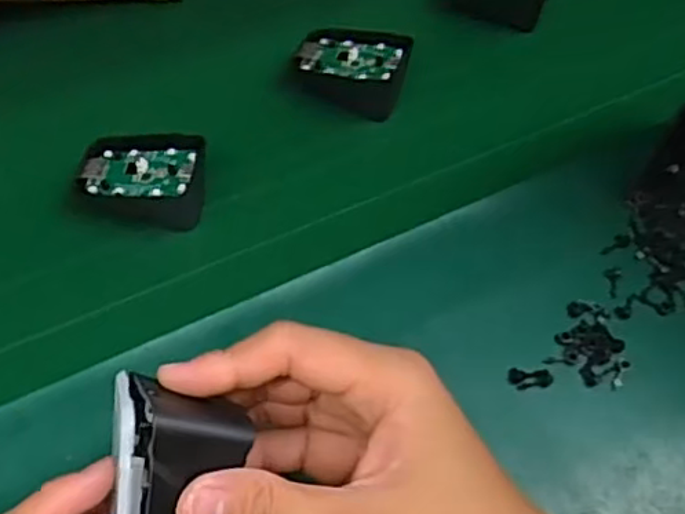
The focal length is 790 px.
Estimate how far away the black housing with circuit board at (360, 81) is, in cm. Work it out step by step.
Edges: (291, 66), (408, 66)
Physical size ≈ 7.1 cm
Size in pixels = 408 − 291 = 117 px
Depth = focal length × physical size / size in pixels = 790 × 7.1 / 117 = 47.9 cm
